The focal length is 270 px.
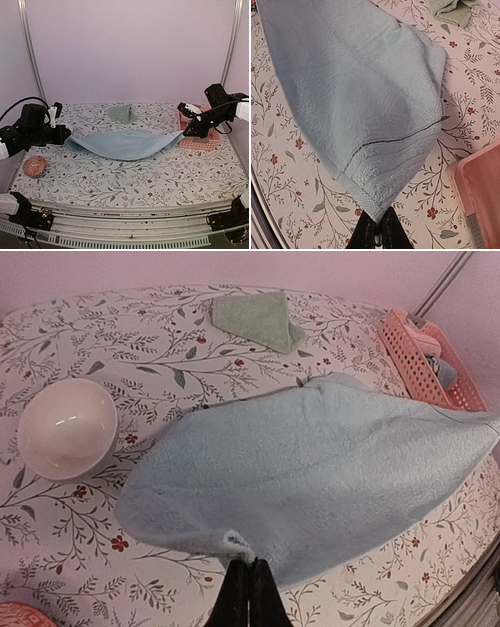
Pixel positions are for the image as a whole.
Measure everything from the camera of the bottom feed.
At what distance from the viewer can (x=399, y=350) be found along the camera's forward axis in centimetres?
51.6

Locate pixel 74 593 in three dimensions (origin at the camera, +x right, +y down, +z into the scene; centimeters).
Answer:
(-18.3, 16.7, 20.6)

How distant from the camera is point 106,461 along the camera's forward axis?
0.782 feet

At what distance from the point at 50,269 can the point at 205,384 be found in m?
0.379

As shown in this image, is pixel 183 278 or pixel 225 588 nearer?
pixel 225 588

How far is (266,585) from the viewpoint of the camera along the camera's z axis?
73 mm

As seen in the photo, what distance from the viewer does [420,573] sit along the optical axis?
0.314 meters

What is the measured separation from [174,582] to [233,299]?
1.421 ft

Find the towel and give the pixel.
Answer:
(313,478)

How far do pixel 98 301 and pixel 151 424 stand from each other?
0.294 m

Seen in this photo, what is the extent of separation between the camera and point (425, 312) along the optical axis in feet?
2.305

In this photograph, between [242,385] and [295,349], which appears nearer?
[242,385]

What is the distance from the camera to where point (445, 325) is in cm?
64.7

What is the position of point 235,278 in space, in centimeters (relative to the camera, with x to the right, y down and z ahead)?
(-2.7, -33.4, 49.9)

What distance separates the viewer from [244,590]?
0.244 ft

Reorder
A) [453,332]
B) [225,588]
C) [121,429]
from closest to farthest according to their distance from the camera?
[225,588], [121,429], [453,332]

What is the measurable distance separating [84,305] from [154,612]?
499 millimetres

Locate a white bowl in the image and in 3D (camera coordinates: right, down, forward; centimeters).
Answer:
(67, 428), at (-21.5, -0.8, 26.7)

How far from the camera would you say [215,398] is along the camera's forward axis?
364 millimetres
